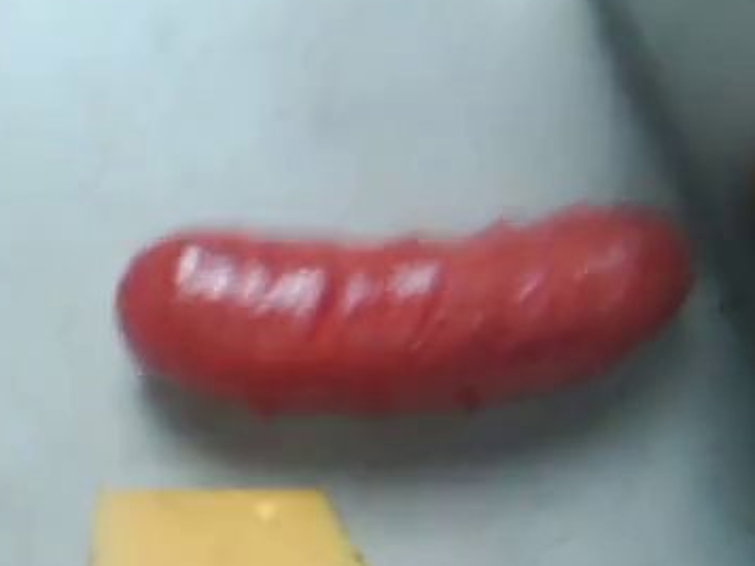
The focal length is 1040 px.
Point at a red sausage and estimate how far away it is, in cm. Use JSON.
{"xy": [414, 323], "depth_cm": 16.2}
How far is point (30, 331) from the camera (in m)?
0.187
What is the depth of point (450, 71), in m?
0.195
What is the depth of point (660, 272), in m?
0.169
